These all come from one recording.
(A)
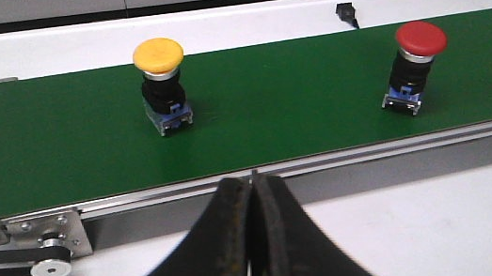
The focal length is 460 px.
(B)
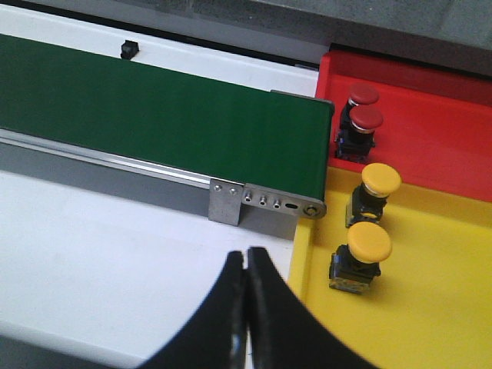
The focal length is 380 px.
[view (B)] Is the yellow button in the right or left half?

right

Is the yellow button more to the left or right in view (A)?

left

